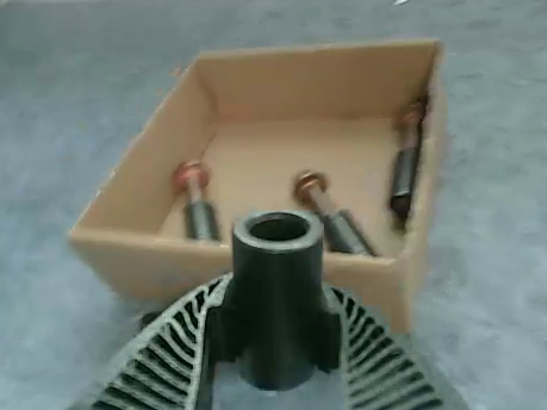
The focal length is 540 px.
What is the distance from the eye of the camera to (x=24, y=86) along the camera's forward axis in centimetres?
52.8

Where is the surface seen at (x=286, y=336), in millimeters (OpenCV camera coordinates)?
(3, 27, 112)

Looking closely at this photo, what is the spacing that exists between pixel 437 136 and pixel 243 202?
0.383 feet

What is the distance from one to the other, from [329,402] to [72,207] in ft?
0.751

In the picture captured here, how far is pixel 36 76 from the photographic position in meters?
0.536

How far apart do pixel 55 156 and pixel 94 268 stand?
0.595 ft

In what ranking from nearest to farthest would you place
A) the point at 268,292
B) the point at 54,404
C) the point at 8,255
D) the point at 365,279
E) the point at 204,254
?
the point at 268,292
the point at 365,279
the point at 204,254
the point at 54,404
the point at 8,255

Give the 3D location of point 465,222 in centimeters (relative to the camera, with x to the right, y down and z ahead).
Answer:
(9.4, 0.8, 25.7)

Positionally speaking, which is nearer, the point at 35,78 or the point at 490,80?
the point at 490,80

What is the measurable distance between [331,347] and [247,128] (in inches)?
10.32

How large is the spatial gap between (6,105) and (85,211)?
0.308 meters

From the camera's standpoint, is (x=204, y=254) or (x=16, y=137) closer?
(x=204, y=254)

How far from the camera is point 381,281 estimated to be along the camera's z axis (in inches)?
7.77

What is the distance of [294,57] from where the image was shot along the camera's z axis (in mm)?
313

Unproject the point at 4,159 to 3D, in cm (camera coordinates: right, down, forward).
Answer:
(-21.2, -3.7, 44.1)

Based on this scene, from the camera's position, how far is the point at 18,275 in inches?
13.15

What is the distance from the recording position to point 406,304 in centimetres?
21.1

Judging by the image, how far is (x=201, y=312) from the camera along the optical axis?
4.35 inches

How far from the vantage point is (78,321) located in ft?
0.960

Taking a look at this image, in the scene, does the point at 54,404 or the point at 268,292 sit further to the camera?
the point at 54,404

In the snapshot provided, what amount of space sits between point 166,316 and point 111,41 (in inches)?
19.23

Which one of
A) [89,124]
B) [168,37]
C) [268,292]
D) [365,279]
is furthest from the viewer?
[168,37]

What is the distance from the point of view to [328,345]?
0.375 ft
